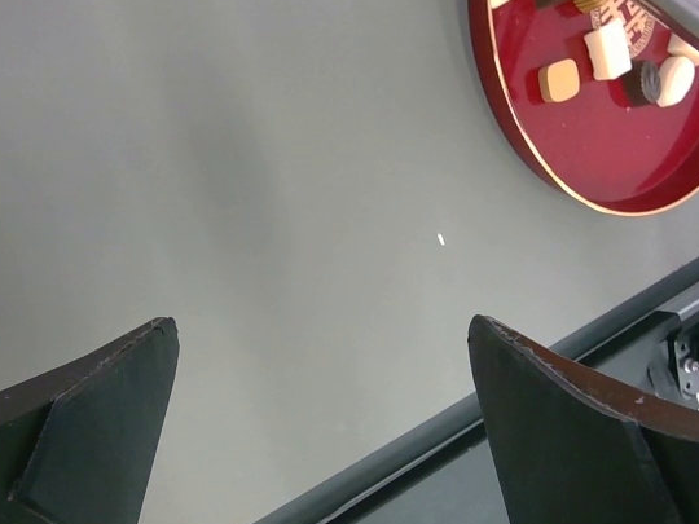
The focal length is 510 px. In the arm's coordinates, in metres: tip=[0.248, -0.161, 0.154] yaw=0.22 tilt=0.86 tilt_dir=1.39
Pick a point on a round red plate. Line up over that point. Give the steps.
Round red plate: pixel (629, 161)
Going straight down, the gripper lands at: (218, 277)
Error right in the picture ≈ 0.327 m
Error up in the picture ≈ 0.077 m
Picture right, in the arm's axes = (cos(yaw), sin(yaw)) = (cos(0.22), sin(0.22)) = (0.976, 0.218)
Picture up, in the arm's axes = (-sin(yaw), cos(yaw)) = (-0.218, 0.976)
Move = error right × picture right + error up × picture up = 0.327 × (0.976, 0.218) + 0.077 × (-0.218, 0.976) = (0.302, 0.146) m
Target = tip + move = (0.248, -0.161) + (0.302, 0.146) = (0.550, -0.015) m
Distance to move = √(0.302² + 0.146²) = 0.335 m
Lined up already (within 0.02 m)? 0.335 ≥ 0.02, so no
